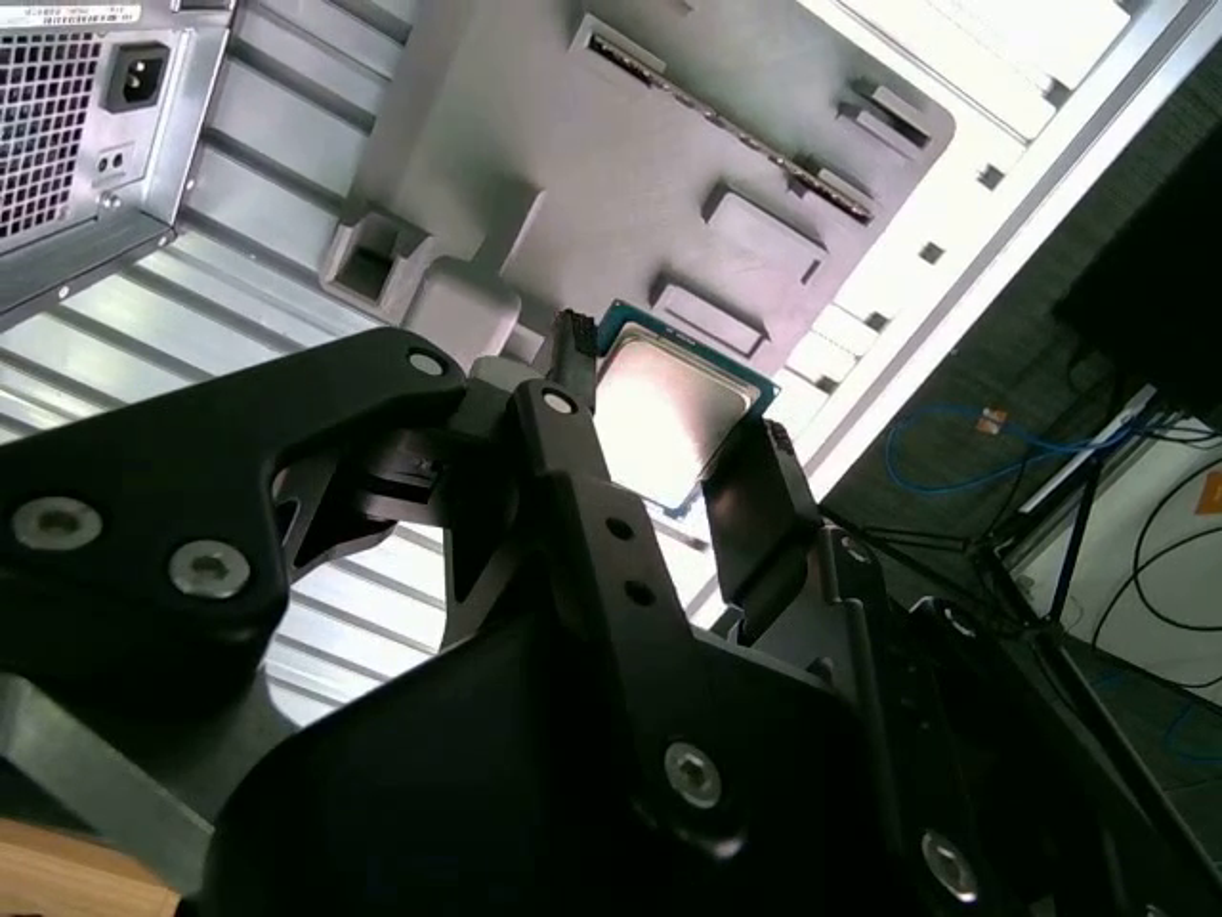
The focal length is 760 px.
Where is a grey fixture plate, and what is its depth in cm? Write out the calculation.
Location: (503, 100)
Edges: (382, 116), (899, 207)
Size in pixels = √((899 − 382)² + (207 − 116)²) = 525 px
Actual size ≈ 23.1 cm
Depth = focal length × actual size ÷ size in pixels = 760 × 23.1 ÷ 525 = 33.4 cm
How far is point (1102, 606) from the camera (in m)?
1.400
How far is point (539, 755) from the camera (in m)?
0.067
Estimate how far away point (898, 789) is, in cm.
7.3
